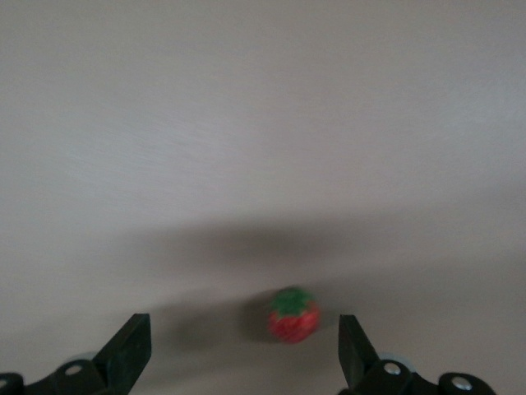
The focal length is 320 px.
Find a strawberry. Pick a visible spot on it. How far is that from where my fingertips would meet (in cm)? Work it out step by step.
Where the fingertips would meet: at (245, 321), depth ~ 16.4 cm
Strawberry: at (294, 312), depth ~ 20.0 cm
Forward = object depth - fingertip depth = 20.0 - 16.4 = 3.6 cm
Right of the fingertips ~ 2.9 cm
Down from the fingertips ~ 0.7 cm
Total distance = sqrt(forward**2 + right**2 + down**2) = sqrt(3.6**2 + 2.9**2 + 0.7**2) = 4.7 cm
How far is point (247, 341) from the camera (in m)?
0.22
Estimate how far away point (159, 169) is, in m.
0.21
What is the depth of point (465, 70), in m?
0.23
